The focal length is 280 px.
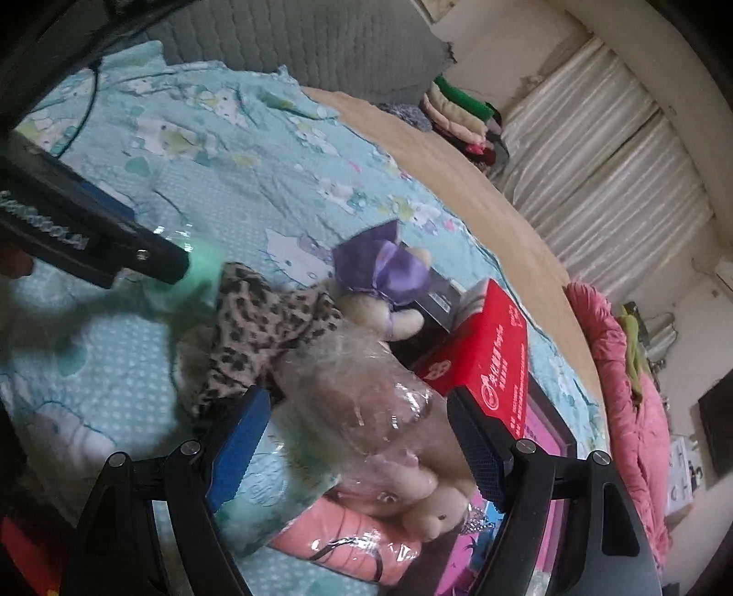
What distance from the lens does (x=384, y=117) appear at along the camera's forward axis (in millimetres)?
831

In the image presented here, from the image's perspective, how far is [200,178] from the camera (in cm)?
22.4

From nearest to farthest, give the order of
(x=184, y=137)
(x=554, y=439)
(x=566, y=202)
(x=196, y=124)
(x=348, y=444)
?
1. (x=348, y=444)
2. (x=184, y=137)
3. (x=196, y=124)
4. (x=554, y=439)
5. (x=566, y=202)

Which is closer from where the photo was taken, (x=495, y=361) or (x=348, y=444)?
(x=348, y=444)

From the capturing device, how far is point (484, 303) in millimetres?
210

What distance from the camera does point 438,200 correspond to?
549 millimetres

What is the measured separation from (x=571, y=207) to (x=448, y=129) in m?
1.58

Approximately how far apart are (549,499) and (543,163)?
9.531 ft

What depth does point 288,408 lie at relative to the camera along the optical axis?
12.4 cm

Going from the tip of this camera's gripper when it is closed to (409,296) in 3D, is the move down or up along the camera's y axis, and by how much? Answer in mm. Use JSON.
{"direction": "up", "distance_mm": 47}

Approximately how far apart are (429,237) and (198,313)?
0.37 m

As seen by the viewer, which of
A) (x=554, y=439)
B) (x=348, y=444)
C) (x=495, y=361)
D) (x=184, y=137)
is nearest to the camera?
(x=348, y=444)

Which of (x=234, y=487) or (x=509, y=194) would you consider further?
(x=509, y=194)

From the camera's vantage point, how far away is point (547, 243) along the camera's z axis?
2.33m

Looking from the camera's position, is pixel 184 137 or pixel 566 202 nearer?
pixel 184 137

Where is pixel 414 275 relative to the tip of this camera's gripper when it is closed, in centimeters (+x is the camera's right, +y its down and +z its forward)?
(3.1, -6.0, 3.9)

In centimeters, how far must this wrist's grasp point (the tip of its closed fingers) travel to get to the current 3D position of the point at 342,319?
5.1

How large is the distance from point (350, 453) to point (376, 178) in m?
0.46

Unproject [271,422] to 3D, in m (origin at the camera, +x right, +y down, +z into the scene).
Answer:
(-0.041, 0.049, 0.117)

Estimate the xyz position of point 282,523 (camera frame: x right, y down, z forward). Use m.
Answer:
(-0.035, 0.094, 0.098)

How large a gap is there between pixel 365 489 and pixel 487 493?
85mm

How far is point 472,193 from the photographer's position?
83.8cm

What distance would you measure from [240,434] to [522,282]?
0.69 meters

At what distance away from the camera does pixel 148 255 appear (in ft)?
0.30

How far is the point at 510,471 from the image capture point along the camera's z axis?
6.4 cm

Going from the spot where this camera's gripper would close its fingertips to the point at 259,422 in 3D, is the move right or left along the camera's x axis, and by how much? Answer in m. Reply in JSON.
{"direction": "left", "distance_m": 0.040}

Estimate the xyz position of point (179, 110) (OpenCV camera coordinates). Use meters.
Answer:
(-0.243, -0.273, 0.245)
